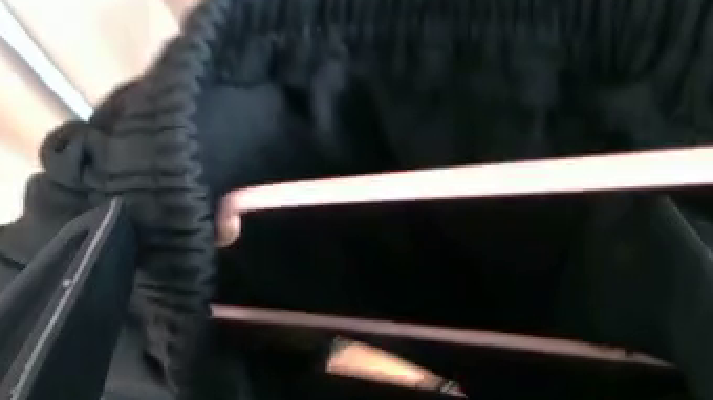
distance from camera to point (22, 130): 70.2 cm
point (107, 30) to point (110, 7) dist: 2.1 cm
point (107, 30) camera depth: 65.6 cm
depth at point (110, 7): 64.9 cm
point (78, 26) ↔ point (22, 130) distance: 14.9 cm
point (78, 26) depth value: 62.4 cm
